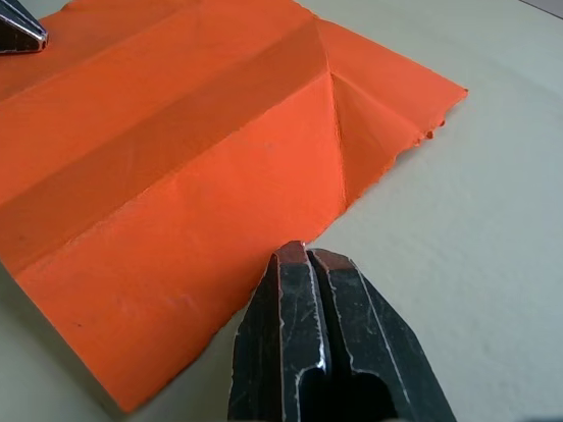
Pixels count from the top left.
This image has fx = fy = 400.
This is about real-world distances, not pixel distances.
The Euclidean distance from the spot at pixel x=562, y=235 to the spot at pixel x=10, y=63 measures 18.9cm.
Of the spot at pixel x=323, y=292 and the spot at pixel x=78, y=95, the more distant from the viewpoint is the spot at pixel x=78, y=95.
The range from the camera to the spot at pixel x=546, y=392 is 8.8cm.
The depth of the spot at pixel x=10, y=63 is 14.1cm.
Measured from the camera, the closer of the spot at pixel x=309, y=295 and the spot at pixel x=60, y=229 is the spot at pixel x=309, y=295.
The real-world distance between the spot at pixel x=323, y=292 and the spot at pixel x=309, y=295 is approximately 0.5cm.
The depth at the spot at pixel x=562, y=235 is 11.2cm.
